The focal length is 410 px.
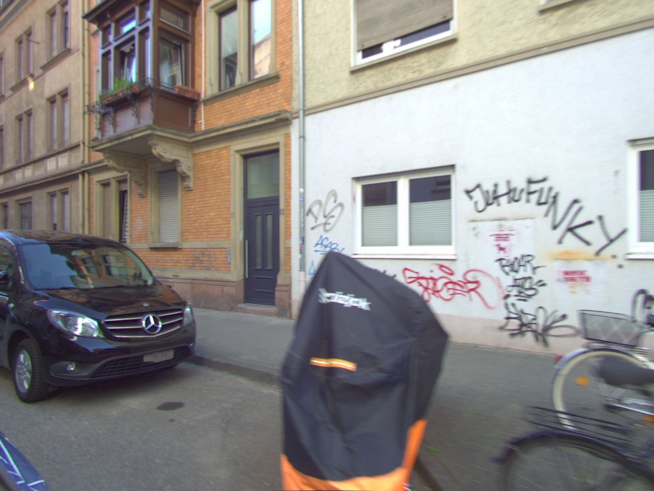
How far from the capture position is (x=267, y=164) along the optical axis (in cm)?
973

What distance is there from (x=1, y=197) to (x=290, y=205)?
17.1 m

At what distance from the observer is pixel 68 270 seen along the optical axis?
5965mm

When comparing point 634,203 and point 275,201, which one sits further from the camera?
point 275,201

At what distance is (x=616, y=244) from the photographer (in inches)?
192

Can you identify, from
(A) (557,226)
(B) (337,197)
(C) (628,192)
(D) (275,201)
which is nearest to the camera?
(C) (628,192)

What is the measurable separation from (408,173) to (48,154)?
14218mm

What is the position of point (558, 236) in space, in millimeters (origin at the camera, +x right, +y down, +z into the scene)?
(2973, -108, 5260)

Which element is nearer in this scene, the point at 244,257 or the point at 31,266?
the point at 31,266

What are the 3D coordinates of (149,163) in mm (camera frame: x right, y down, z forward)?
(-4744, -2134, 10853)

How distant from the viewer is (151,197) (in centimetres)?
1089

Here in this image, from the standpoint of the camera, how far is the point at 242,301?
29.1 feet

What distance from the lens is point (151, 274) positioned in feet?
18.1

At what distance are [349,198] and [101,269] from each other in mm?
4109

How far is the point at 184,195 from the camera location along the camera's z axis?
32.7 ft

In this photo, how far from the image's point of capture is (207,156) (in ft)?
31.0

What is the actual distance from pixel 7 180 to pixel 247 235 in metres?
15.2

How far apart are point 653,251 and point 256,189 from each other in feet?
24.0

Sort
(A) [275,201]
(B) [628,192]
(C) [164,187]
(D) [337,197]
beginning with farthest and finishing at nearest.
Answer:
1. (C) [164,187]
2. (A) [275,201]
3. (D) [337,197]
4. (B) [628,192]

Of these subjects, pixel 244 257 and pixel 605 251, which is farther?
pixel 244 257

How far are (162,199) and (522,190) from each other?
8.83 m

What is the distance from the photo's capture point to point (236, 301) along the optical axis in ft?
28.9

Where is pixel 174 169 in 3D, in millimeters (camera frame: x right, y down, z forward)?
(-3928, -1908, 10475)
